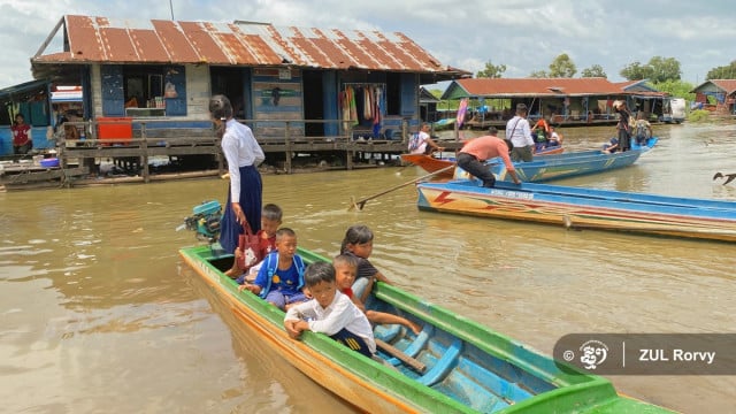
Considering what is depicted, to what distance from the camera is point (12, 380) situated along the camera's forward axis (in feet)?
14.3

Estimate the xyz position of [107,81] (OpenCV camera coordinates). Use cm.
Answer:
(-640, -310, 1503)

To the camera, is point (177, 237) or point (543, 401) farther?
point (177, 237)

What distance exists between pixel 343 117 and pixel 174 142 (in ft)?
16.1

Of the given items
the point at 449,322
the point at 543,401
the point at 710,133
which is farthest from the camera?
the point at 710,133

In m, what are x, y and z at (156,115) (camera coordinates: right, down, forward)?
(-5.42, -2.35, 15.69)

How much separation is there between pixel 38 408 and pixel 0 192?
11823 mm

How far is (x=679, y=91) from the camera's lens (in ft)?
189

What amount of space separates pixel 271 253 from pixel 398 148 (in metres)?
13.4

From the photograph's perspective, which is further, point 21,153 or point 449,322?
point 21,153

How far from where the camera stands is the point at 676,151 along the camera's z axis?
2294cm

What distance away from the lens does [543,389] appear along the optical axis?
10.6 ft

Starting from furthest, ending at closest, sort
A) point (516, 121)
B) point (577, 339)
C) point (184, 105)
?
1. point (184, 105)
2. point (516, 121)
3. point (577, 339)

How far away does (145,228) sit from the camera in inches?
380

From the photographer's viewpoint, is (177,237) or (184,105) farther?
(184,105)

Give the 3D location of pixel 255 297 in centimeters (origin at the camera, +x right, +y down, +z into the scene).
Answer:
(-85, 69, 465)

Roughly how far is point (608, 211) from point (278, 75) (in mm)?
10913

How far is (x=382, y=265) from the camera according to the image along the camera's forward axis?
23.6 feet

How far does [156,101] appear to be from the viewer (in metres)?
15.7

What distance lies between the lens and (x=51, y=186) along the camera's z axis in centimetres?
1441

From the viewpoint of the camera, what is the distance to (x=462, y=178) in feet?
41.1

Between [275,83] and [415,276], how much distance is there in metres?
11.4

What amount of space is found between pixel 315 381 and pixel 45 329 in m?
2.81
